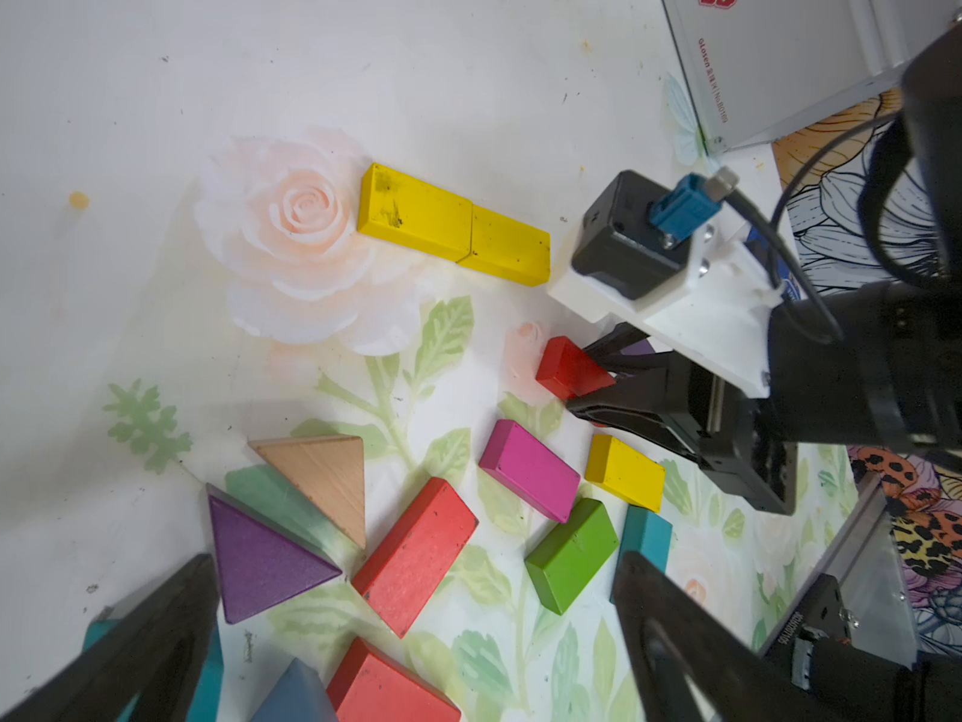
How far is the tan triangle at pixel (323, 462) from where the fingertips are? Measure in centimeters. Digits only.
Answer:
7.3
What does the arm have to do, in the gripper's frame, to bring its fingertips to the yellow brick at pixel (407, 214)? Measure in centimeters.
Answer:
left 0.7, up 5.3 and forward 15.0
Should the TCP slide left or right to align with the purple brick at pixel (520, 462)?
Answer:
right
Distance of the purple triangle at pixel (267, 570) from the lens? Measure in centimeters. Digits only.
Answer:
14.3
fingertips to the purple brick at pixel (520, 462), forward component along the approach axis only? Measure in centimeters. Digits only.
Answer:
11.0
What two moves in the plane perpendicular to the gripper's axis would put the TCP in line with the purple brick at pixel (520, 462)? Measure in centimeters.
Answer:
right 5.4 and down 6.4
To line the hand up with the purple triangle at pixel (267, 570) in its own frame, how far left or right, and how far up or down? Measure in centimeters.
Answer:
left 5.4 and down 4.1
